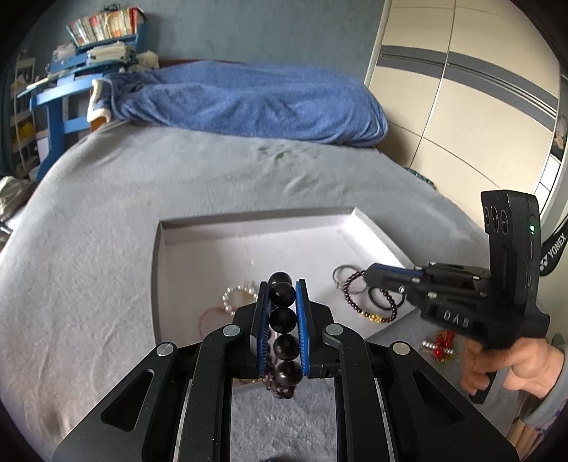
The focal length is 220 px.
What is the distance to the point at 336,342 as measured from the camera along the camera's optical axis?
0.07m

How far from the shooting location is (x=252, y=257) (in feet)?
0.85

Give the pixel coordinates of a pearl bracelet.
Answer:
[238,297]

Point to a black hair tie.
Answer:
(385, 302)

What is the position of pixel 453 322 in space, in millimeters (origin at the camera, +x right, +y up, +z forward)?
(107, -55, 99)

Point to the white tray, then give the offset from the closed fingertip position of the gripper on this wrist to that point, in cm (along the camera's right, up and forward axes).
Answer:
(249, 220), offset (-4.4, 5.2, 14.4)

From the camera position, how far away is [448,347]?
0.19 meters

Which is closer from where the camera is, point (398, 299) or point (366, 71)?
point (398, 299)

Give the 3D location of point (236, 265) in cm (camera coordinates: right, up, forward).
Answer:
(-5.5, -3.5, 24.4)

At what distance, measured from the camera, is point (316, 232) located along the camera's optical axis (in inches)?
12.71

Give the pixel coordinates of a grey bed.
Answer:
[107, 213]

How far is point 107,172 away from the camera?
0.35m

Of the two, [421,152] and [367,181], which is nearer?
[367,181]

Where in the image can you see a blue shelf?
[60, 82]

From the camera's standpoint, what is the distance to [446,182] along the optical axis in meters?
1.11

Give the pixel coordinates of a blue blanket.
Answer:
(249, 103)

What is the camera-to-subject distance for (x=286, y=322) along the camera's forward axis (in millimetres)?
107

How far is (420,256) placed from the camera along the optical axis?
34.5cm

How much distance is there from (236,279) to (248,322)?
5.74 inches

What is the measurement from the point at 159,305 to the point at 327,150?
2.607 feet

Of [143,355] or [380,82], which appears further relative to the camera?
[380,82]

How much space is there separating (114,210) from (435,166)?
5.390ft

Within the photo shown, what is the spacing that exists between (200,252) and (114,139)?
578 millimetres
